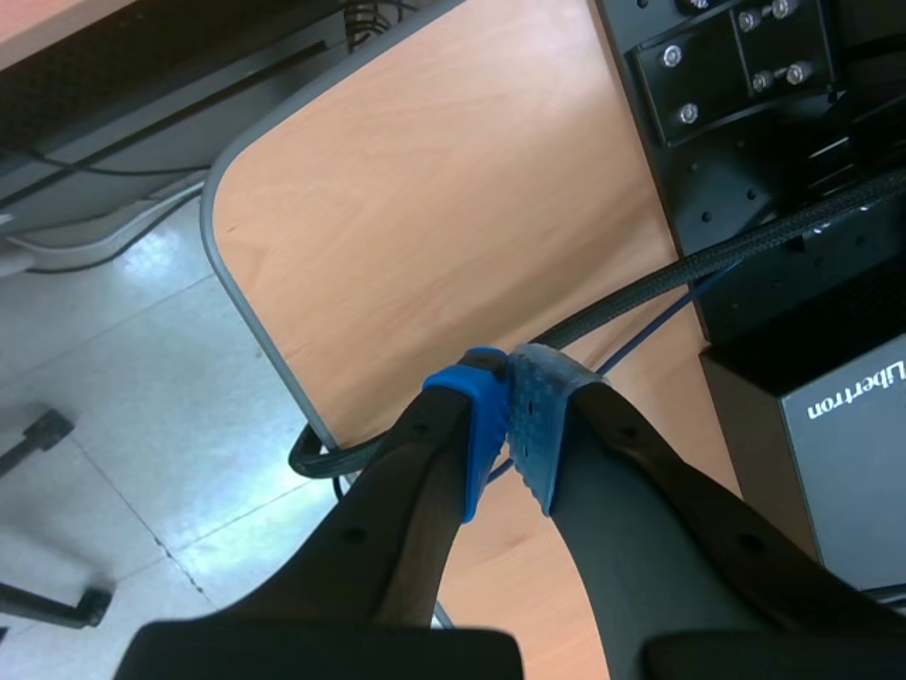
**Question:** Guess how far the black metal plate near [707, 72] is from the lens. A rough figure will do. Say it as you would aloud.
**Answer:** Twenty-nine centimetres

